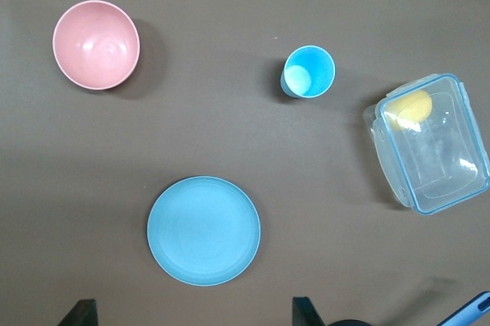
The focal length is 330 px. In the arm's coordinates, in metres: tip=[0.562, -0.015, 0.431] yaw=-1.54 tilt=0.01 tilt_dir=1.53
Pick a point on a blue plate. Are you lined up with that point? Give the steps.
Blue plate: at (204, 230)
Where the gripper would land: (213, 187)
Gap right in the image ~ -0.017 m
Gap up in the image ~ -0.080 m
Image right, in the arm's axes = (cos(yaw), sin(yaw)) = (cos(-1.54), sin(-1.54)) = (0.031, -1.000)
Image up, in the arm's axes = (-sin(yaw), cos(yaw)) = (1.000, 0.031)
Move = gap right * image right + gap up * image up = -0.017 * (0.031, -1.000) + (-0.080) * (1.000, 0.031) = (-0.081, 0.015) m
New position = tip + move = (0.562, -0.015) + (-0.081, 0.015) = (0.481, 0.000) m
Length of the move = sqrt((-0.081)**2 + 0.015**2) = 0.082 m
Lined up (within 0.02 m)? 0.082 >= 0.02, so no
